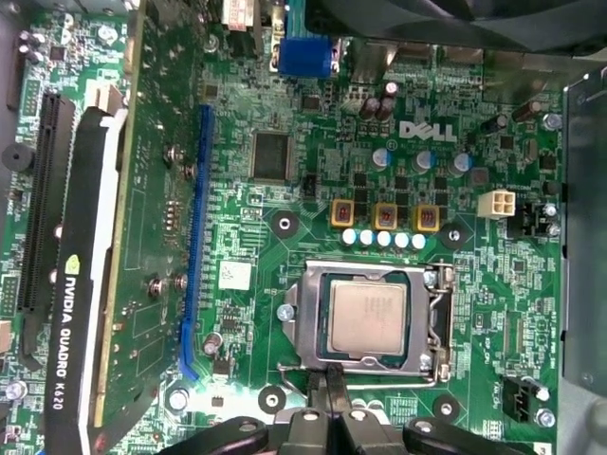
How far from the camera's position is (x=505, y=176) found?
169mm

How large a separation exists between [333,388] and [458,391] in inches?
2.55

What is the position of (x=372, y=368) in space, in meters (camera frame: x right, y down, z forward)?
(0.029, 0.057, 0.157)

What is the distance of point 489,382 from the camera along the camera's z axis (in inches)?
6.41

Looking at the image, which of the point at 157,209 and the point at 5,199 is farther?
the point at 5,199

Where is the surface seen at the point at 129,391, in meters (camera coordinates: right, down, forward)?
(-0.048, 0.044, 0.102)

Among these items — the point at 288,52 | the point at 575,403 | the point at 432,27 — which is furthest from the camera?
the point at 575,403

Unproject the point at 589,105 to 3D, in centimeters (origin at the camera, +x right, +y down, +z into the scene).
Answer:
(13.0, -5.7, 16.8)

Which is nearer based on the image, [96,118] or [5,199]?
[96,118]

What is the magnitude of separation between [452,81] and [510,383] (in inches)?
5.37

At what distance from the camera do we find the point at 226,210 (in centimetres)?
16.3

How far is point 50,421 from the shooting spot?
3.48 inches

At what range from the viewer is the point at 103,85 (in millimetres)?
149

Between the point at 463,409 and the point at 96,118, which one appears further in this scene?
the point at 463,409

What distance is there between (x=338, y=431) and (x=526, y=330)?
0.346ft

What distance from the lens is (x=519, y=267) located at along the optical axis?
166mm

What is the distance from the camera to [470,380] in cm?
16.3

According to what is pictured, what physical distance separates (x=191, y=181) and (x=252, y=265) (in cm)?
4.4

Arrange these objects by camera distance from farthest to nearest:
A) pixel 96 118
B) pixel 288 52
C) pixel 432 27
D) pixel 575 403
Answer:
1. pixel 575 403
2. pixel 288 52
3. pixel 432 27
4. pixel 96 118

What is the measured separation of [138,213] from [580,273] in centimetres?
18.4

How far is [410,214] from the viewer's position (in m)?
0.165

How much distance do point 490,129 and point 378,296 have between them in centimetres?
8.9

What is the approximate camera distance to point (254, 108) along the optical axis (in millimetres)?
167
